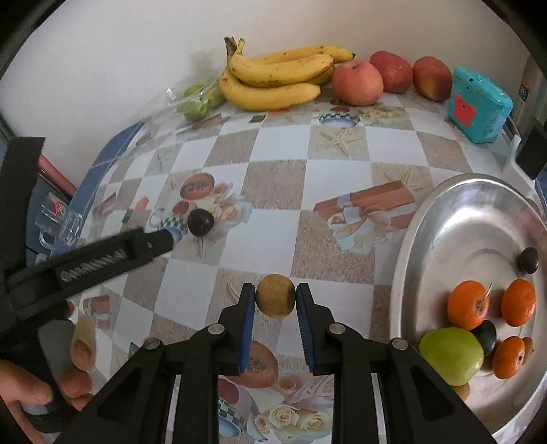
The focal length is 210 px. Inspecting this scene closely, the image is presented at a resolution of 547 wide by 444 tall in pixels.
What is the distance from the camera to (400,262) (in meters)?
0.113

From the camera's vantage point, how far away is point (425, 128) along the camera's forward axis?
0.643 feet

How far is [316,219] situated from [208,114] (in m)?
0.297

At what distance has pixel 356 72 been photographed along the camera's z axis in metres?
0.203

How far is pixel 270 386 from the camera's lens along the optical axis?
121 mm

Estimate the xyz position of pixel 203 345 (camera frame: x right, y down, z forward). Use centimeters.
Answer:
(-2.6, 4.5, 6.4)

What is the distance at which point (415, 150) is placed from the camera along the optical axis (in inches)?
7.23

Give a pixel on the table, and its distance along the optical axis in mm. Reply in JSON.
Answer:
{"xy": [274, 192], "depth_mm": 205}

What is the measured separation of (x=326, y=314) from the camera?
0.086 metres

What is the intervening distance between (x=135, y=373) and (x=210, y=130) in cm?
32.1

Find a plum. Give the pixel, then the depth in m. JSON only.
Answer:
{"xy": [201, 223], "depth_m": 0.192}

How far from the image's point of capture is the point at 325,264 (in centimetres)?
15.9

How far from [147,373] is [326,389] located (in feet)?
0.403

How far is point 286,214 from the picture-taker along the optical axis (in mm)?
189

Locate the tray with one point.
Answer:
[456, 219]

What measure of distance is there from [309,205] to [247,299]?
11.2 cm

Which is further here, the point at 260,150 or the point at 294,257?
the point at 260,150

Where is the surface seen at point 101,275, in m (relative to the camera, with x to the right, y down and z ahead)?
(-0.081, 0.023, 0.072)

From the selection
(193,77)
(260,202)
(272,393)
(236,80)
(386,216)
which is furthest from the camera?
(193,77)

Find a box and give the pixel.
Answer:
(477, 106)

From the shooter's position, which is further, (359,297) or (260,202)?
(260,202)
